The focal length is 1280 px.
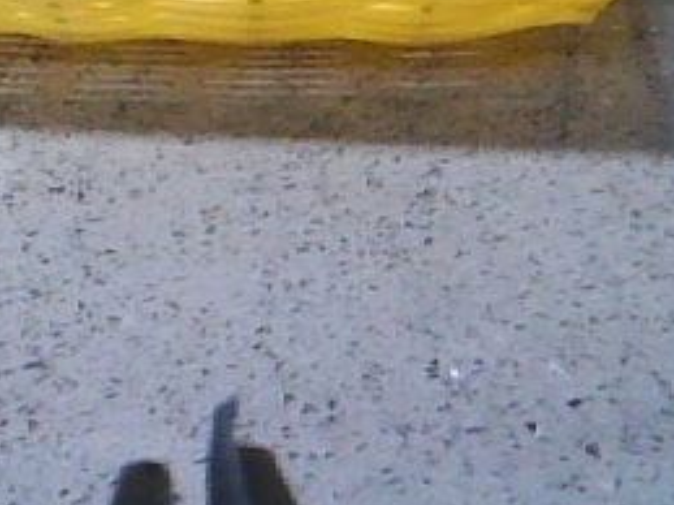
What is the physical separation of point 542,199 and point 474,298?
39 mm

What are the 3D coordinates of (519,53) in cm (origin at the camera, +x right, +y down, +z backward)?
(4.5, -5.0, -33.0)

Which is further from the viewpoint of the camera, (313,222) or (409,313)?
(313,222)

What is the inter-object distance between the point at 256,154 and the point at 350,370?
7.6 centimetres

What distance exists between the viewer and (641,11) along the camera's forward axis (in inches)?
13.87

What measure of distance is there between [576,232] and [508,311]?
31 mm

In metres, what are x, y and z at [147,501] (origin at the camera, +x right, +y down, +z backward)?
(-0.015, 0.020, -0.102)

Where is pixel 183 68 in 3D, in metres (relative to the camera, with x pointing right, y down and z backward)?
(-0.039, -0.047, -0.322)

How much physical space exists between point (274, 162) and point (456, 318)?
65 mm

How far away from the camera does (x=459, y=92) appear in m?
0.313

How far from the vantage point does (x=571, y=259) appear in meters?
0.258

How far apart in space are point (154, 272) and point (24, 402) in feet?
0.142

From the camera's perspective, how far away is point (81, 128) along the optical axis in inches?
11.70

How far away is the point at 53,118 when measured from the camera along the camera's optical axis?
30.0 centimetres

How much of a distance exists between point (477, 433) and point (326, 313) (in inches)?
1.56

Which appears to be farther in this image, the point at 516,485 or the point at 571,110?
the point at 571,110

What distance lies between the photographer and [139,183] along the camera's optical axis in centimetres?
27.7

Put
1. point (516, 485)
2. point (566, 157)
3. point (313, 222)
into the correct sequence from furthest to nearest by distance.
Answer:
point (566, 157) → point (313, 222) → point (516, 485)

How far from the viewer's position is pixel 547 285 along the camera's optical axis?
251 mm

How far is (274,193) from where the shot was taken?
27.5 centimetres

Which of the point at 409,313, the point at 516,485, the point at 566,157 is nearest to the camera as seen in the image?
the point at 516,485

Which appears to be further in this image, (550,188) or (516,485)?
(550,188)

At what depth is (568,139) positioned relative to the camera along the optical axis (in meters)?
0.296
